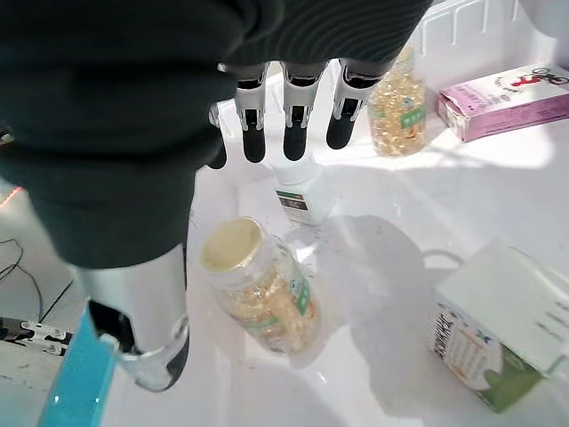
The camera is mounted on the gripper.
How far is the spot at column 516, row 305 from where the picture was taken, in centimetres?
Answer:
Around 10.2 centimetres
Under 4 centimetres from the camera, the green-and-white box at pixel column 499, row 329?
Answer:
No
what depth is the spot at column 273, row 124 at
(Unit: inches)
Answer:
Around 12.7 inches
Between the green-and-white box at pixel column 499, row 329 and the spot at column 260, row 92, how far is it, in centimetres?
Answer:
Around 14.1 centimetres
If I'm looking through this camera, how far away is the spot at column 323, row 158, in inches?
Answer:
Around 12.7 inches
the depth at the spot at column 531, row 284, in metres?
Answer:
Around 0.105 metres
